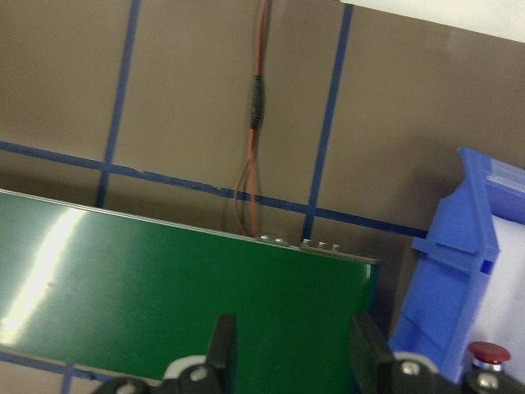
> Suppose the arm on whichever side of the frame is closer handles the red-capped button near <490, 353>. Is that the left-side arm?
No
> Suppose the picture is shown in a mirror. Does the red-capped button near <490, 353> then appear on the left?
Yes
